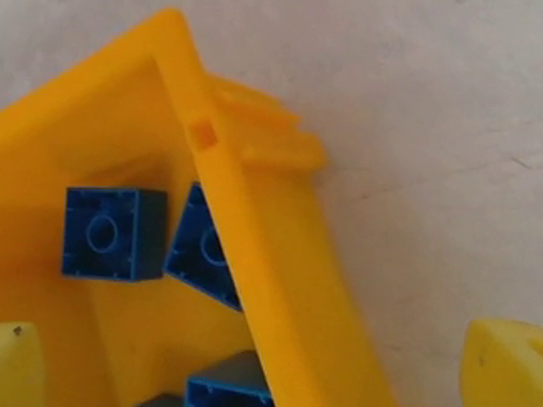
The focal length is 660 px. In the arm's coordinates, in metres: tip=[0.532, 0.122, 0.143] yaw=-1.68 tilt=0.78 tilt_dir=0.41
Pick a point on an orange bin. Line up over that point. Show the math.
Orange bin: pixel (274, 240)
Where the gripper would land: (425, 291)
Offset right in the picture ≈ -0.026 m
Offset up in the picture ≈ 0.015 m
Picture right, in the arm's axes = (cos(yaw), sin(yaw)) = (cos(-1.68), sin(-1.68)) = (-0.109, -0.994)
Picture up, in the arm's axes = (-sin(yaw), cos(yaw)) = (0.994, -0.109)
Move = offset right × picture right + offset up × picture up = -0.026 × (-0.109, -0.994) + 0.015 × (0.994, -0.109) = (0.018, 0.024) m
Goal = tip + move = (0.532, 0.122) + (0.018, 0.024) = (0.550, 0.146) m
Length of the move = √(0.018² + 0.024²) = 0.030 m
Lined up before the move (within 0.02 m)? 0.030 ≥ 0.02, so no
